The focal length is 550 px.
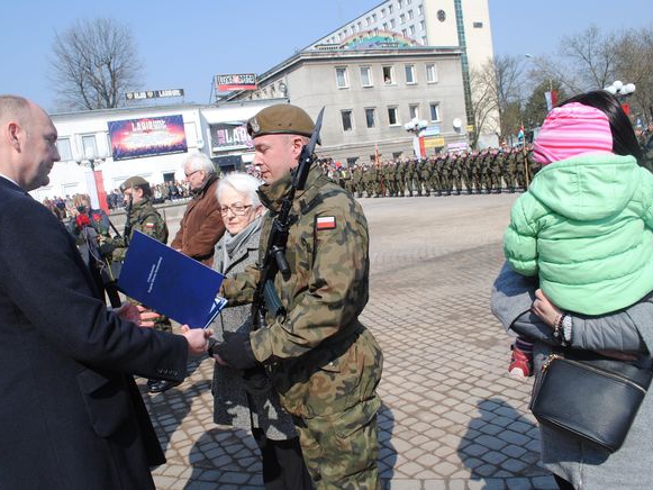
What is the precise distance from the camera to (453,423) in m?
3.80

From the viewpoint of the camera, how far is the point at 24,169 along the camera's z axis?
6.04ft

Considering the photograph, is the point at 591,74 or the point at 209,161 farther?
the point at 591,74

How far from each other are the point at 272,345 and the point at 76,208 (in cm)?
970

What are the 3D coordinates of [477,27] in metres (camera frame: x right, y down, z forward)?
(20.68, -29.90, 75.53)

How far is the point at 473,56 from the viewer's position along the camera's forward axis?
75522 millimetres

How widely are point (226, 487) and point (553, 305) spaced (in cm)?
243

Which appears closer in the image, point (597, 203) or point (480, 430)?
point (597, 203)

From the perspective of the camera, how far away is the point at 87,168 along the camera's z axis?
40.2 m

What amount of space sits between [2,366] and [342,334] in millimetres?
1157

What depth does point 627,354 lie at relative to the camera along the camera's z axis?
1.72 m

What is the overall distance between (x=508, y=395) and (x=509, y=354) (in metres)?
0.87

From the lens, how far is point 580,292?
1.72 meters

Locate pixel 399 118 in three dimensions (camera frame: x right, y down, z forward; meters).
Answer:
(6.62, -11.48, 49.75)

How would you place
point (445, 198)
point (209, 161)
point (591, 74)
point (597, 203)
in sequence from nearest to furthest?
1. point (597, 203)
2. point (209, 161)
3. point (445, 198)
4. point (591, 74)

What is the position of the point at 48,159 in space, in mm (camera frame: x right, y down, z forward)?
(-993, -307, 1931)

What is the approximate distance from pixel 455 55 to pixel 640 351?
5566 cm

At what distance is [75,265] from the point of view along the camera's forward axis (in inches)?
68.9

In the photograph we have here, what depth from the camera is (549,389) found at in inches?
70.3

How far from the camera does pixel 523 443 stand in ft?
11.3

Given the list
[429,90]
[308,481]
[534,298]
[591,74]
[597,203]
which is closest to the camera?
[597,203]

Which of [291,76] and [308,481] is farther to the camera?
[291,76]

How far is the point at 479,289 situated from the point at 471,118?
56304 millimetres
